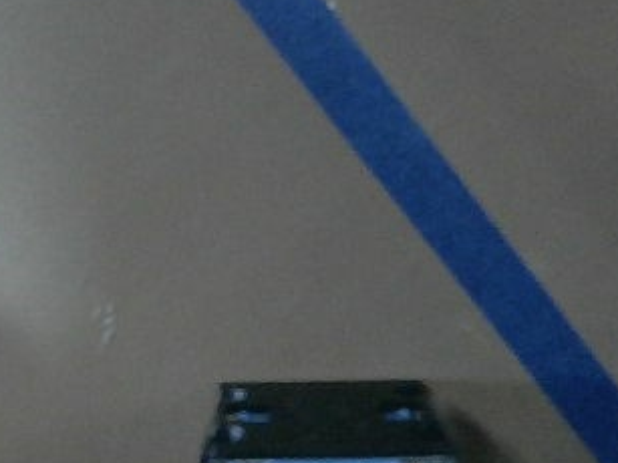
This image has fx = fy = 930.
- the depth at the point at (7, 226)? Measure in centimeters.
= 14.3
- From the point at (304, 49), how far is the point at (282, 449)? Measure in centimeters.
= 5.9
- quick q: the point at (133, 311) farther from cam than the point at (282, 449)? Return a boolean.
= True
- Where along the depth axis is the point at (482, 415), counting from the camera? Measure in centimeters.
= 15.4
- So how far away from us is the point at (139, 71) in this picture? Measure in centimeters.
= 13.9
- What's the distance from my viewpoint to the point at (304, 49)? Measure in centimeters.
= 14.0
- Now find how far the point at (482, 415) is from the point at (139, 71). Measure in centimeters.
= 7.8
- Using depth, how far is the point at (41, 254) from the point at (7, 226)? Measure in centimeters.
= 0.7
